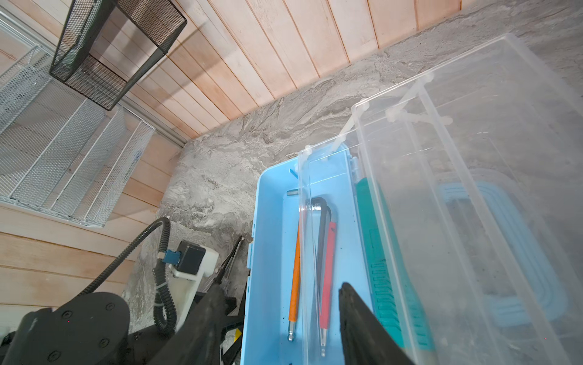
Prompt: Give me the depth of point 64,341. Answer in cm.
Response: 14.9 cm from the camera.

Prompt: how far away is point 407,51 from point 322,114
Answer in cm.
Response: Estimated: 18.3 cm.

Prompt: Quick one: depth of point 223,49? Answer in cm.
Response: 52.5 cm from the camera.

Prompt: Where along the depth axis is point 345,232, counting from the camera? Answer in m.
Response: 0.294 m from the camera.

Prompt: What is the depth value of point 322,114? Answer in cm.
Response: 43.6 cm or so.

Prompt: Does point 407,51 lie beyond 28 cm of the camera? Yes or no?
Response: Yes.

